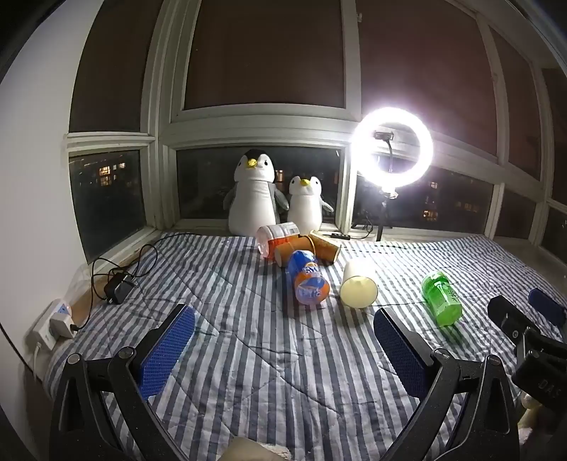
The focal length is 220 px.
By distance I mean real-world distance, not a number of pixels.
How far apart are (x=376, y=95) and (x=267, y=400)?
88.7 cm

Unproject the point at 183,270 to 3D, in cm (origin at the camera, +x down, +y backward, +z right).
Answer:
(7.0, -48.2, -24.3)

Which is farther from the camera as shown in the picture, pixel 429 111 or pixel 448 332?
pixel 429 111

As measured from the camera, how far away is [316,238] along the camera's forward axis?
54.9cm

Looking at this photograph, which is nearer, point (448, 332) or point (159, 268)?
point (448, 332)

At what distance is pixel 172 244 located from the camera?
603mm

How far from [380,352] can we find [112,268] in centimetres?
60.8

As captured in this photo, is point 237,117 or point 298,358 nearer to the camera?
point 298,358

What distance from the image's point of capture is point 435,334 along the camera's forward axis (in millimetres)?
298

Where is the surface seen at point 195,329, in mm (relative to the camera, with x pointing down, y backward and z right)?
(144, -317, -146)

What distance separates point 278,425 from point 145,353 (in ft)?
0.681

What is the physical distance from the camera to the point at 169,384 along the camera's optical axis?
21.2 cm

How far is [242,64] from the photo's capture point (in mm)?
565

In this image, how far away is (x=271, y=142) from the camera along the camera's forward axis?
0.683 meters

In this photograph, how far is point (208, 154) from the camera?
0.728 meters

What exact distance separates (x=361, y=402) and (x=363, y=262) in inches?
10.73

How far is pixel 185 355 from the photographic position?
0.866ft

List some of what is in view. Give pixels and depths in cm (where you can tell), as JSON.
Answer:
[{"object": "striped quilt", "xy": [269, 372], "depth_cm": 25.4}, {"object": "green bottle", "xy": [441, 298], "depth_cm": 32.3}, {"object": "orange label", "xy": [278, 234], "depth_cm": 53.8}, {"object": "lit ring light", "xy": [392, 153]}, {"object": "cream-white cup", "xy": [358, 287], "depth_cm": 37.3}]
